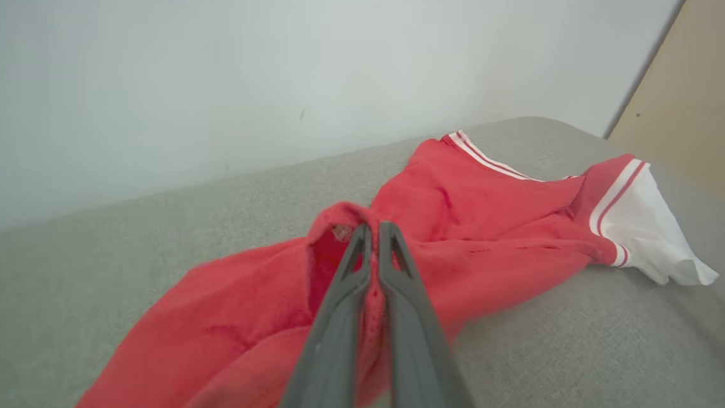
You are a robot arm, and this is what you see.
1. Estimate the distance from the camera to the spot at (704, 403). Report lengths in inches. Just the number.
7.3
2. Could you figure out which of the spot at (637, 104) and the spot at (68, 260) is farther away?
spot at (637, 104)
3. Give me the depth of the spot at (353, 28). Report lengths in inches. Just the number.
18.2
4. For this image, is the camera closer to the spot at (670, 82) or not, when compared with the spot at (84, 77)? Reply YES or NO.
NO
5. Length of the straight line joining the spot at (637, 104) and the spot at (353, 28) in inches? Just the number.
45.6
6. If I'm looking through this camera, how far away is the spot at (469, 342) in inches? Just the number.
8.0
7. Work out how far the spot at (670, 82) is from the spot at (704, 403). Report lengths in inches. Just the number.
47.9
